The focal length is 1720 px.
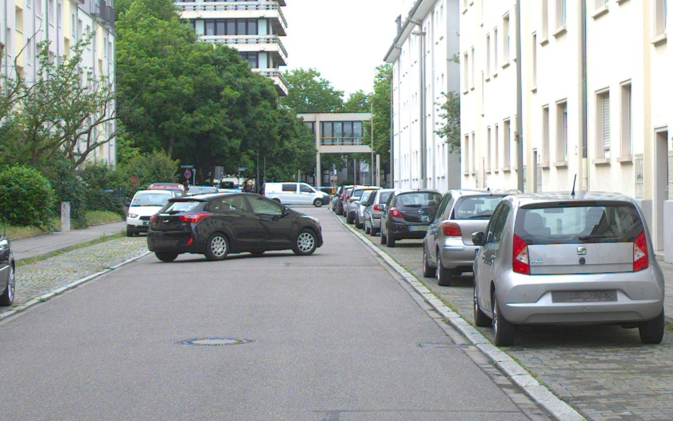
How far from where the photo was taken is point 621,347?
16493mm

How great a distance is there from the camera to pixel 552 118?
144 feet

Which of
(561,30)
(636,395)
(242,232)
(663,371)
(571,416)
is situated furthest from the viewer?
(561,30)

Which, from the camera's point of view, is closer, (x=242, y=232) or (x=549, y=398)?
(x=549, y=398)

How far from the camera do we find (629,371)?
568 inches

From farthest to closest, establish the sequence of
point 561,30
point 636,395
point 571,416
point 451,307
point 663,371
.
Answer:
point 561,30 > point 451,307 > point 663,371 > point 636,395 > point 571,416

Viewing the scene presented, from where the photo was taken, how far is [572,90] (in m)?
40.1

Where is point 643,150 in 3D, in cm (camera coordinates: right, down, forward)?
(595, -115, 3340)

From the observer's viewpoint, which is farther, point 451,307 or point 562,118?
point 562,118

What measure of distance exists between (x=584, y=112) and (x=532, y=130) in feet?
32.2

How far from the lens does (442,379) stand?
13.9 metres

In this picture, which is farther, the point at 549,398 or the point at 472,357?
the point at 472,357

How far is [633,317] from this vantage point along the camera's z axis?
16065 mm

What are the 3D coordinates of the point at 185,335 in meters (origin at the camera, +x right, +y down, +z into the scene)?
(-1.57, 1.30, 17.91)

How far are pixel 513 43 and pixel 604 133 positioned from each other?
1905cm

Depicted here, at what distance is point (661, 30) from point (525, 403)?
19695 millimetres

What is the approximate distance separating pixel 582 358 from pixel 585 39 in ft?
77.5

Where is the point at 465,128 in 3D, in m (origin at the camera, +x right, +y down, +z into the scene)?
(5.40, -3.41, 71.88)

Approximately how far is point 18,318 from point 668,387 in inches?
413

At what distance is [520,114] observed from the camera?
5063 centimetres

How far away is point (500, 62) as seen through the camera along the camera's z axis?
5831cm

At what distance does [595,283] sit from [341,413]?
5.02m

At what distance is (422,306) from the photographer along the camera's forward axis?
22.5 m
